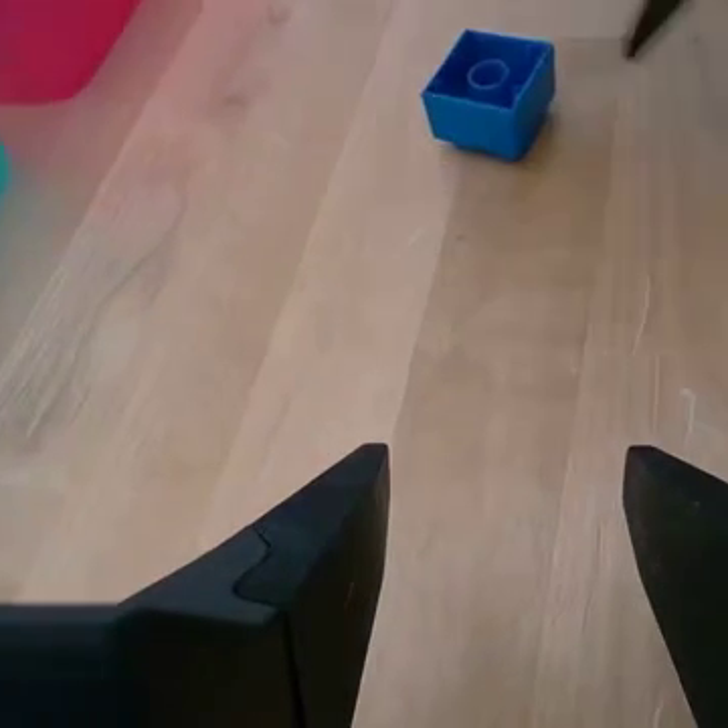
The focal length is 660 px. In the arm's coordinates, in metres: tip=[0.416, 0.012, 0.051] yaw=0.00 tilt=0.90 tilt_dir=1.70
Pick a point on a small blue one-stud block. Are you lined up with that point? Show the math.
Small blue one-stud block: pixel (488, 94)
Where the gripper would land, going straight down: (526, 565)
Error right in the image: about -0.002 m
Error up in the image: about 0.139 m
Image right, in the arm's axes = (cos(yaw), sin(yaw)) = (cos(0.00), sin(0.00)) = (1.000, 0.000)
Image up, in the arm's axes = (-sin(yaw), cos(yaw)) = (0.000, 1.000)
Move = error right * image right + error up * image up = -0.002 * (1.000, 0.000) + 0.139 * (0.000, 1.000) = (-0.002, 0.139) m
New position = tip + move = (0.416, 0.012) + (-0.002, 0.139) = (0.414, 0.151) m
Distance to move = sqrt((-0.002)^2 + 0.139^2) = 0.139 m
Lined up (within 0.02 m)? 0.139 >= 0.02, so no
